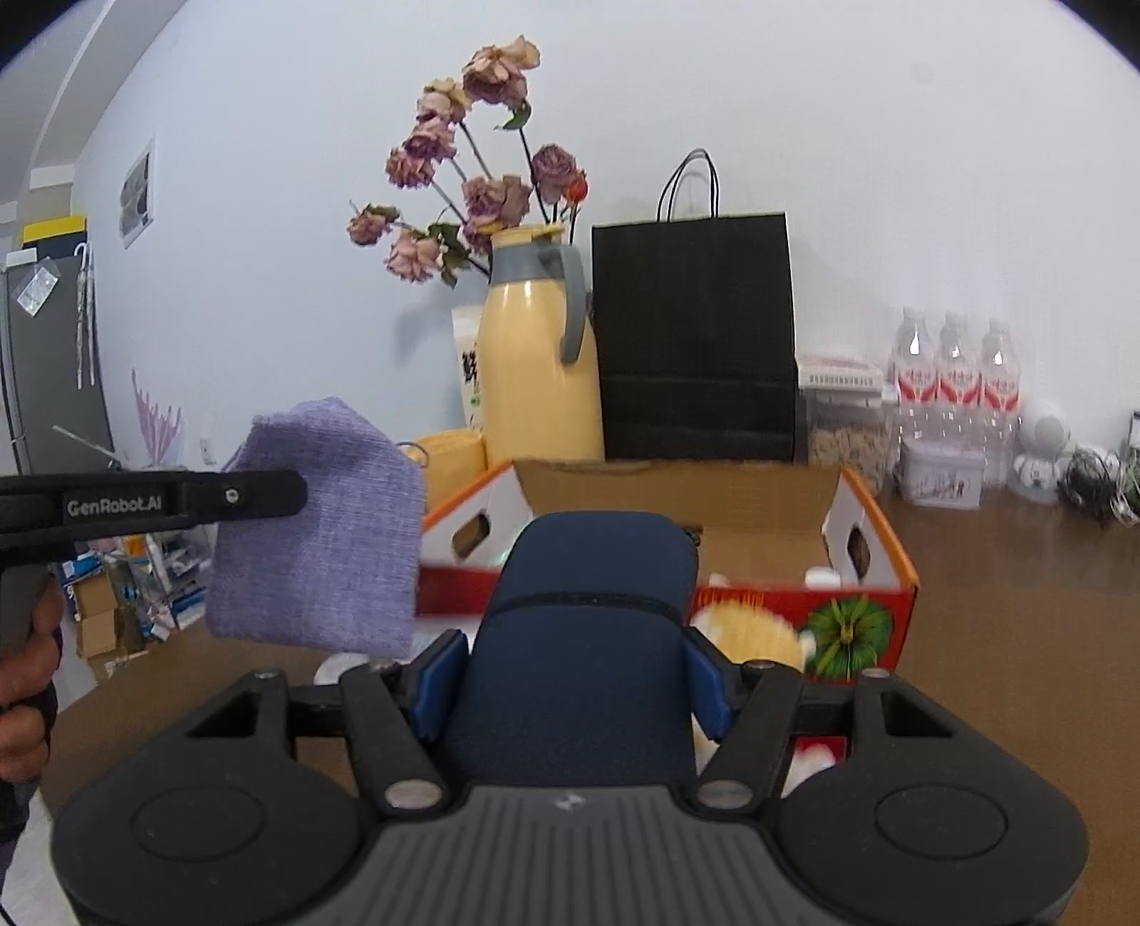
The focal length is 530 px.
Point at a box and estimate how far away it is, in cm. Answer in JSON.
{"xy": [769, 522], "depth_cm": 47.3}
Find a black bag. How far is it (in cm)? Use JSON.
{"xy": [695, 335], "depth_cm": 59.8}
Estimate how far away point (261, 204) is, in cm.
94.7
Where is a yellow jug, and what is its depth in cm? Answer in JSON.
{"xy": [540, 397], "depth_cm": 55.1}
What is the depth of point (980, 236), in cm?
46.6
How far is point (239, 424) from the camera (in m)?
1.240
